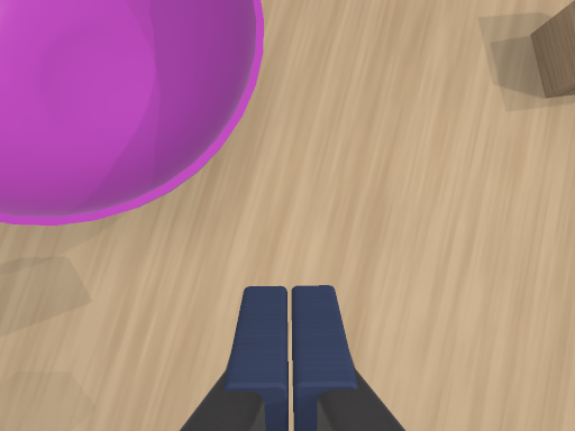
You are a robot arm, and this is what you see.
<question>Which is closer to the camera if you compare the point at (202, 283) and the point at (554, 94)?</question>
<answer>The point at (202, 283)</answer>
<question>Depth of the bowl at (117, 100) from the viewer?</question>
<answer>17.6 cm</answer>
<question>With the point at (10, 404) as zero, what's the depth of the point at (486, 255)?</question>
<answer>3.4 cm</answer>
